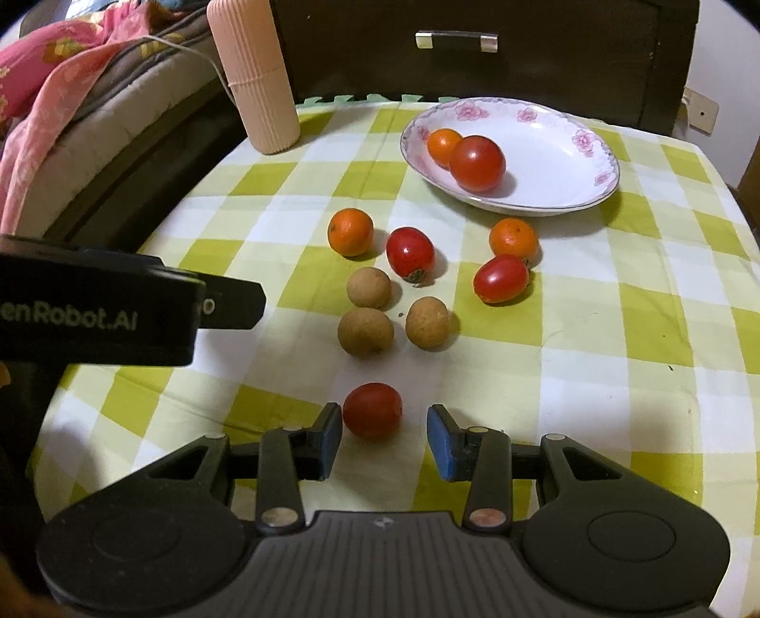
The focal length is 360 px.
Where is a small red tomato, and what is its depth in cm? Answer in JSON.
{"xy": [373, 409], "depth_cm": 14.3}
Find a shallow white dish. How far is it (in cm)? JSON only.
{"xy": [560, 157], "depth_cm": 26.7}
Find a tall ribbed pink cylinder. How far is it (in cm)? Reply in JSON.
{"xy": [254, 76], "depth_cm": 25.3}
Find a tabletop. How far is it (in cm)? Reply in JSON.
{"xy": [617, 333], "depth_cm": 18.6}
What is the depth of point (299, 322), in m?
0.22
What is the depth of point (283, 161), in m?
0.33
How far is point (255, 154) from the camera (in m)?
0.34
